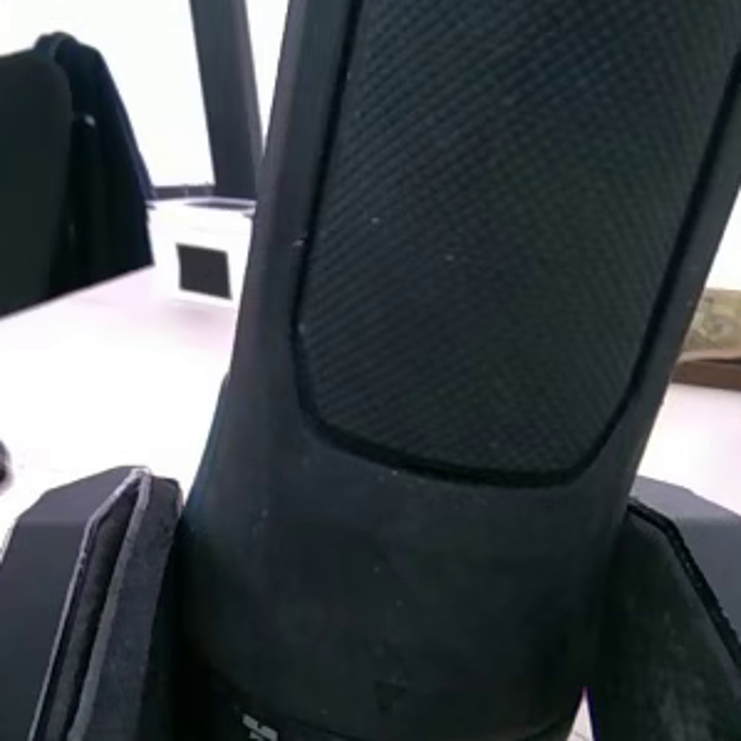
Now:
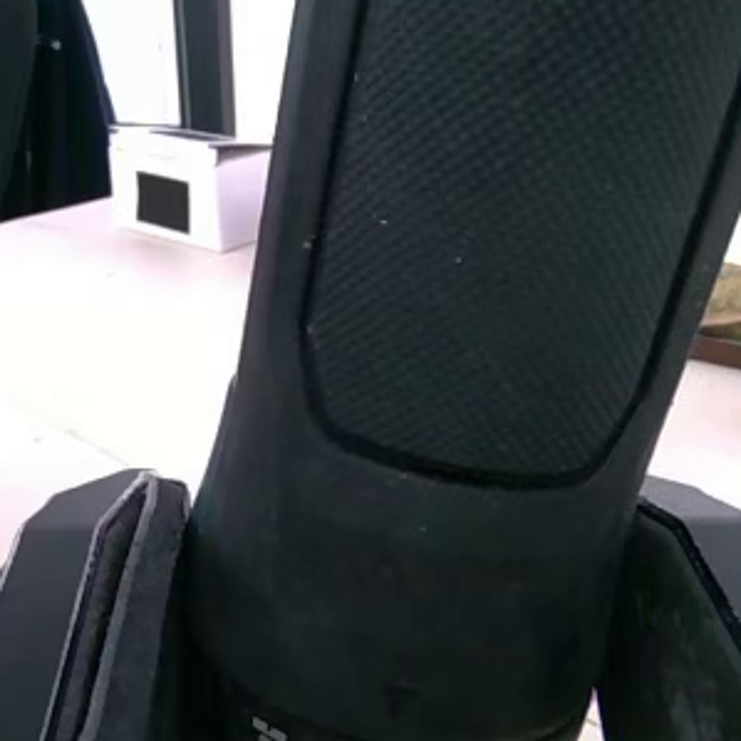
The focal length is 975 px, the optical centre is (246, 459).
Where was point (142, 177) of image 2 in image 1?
[182, 248]
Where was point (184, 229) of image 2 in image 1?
[226, 295]
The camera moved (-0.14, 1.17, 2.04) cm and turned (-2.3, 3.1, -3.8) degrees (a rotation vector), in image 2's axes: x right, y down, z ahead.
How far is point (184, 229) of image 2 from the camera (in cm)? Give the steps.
In image 1: (226, 295)
Lens distortion: small
With the camera's turn undone = (226, 295) rotated by (2.3, -3.1, 3.8) degrees = (185, 251)
Parallax in y = 251 - 229 = 22 px
Pixels from centre = 251 - 459 = -208 px
Depth = (focal length * move down - pixels from centre * move ahead) / parallax = (975 * 1.17 - (-208) * 2.04) / 22 = (1140.75 - (-424.32)) / 22 = 1565.07 / 22 = 71.1 cm
